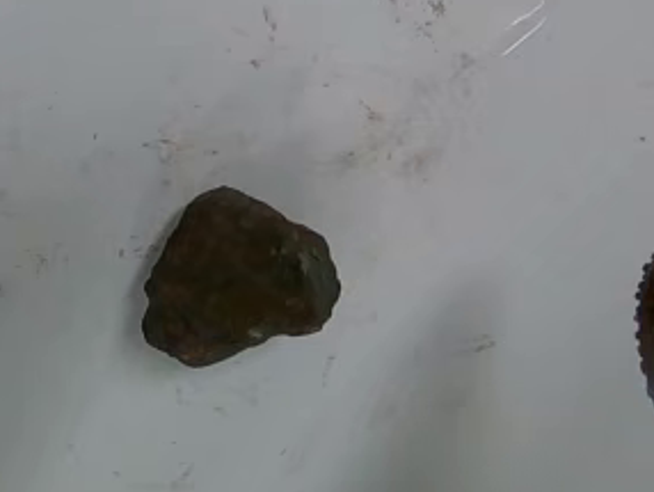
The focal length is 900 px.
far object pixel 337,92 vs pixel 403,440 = pixel 403,440
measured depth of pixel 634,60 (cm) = 15.7
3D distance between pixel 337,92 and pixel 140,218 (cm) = 3.6
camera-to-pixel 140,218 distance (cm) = 13.4
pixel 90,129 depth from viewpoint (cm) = 12.7
